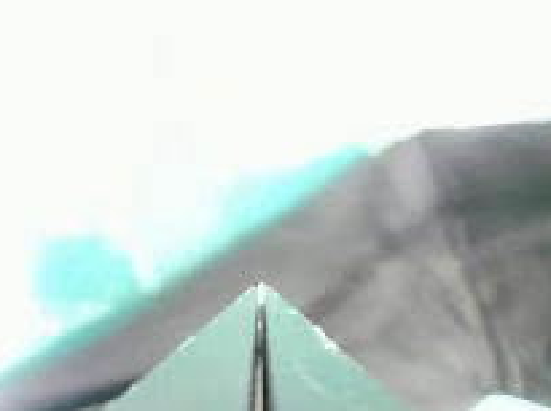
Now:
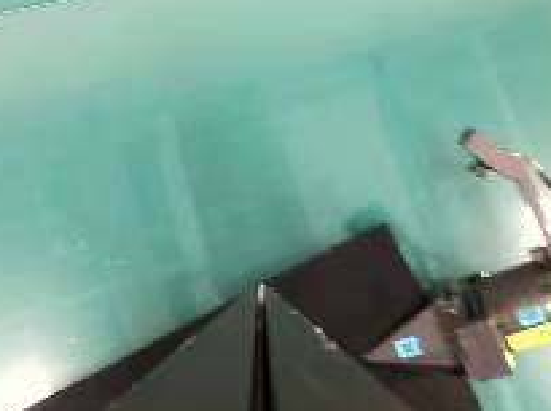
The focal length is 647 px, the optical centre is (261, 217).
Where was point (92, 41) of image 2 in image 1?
out of view
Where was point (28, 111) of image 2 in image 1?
out of view
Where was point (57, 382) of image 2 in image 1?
out of view
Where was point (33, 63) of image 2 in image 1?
out of view
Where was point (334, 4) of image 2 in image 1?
out of view
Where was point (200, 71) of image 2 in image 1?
out of view
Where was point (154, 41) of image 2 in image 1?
out of view
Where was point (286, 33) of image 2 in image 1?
out of view
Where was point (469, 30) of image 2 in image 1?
out of view
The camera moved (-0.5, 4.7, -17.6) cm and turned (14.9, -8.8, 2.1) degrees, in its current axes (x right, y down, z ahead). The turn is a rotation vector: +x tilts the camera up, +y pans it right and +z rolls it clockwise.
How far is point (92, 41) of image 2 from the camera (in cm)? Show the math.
Same point in image 1: out of view, so can't triangulate
Estimated depth: about 57.7 cm
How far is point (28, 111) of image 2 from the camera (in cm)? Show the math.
Same point in image 1: out of view, so can't triangulate
Estimated depth: about 54.2 cm
